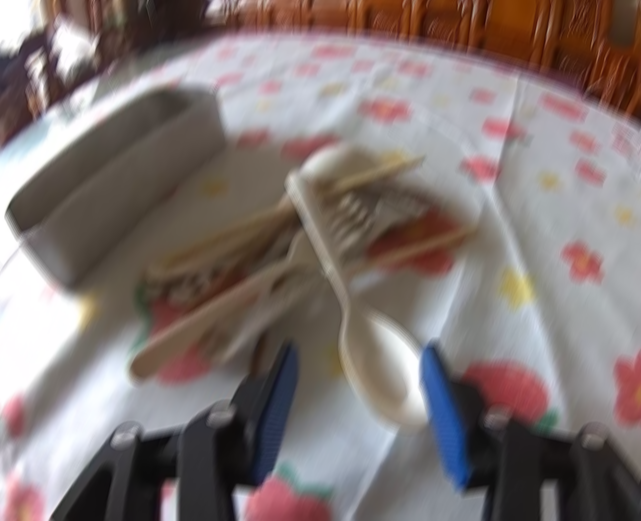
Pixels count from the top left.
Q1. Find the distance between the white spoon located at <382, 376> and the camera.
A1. 13.9 cm

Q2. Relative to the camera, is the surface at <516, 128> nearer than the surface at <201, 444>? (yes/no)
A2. no

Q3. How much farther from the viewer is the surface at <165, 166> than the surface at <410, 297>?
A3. 6.7 cm

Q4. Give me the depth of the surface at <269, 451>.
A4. 7.7 cm

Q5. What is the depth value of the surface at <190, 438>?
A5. 7.0 cm

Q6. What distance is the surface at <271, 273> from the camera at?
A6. 17.3 cm

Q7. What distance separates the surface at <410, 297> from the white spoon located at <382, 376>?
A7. 4.8 cm

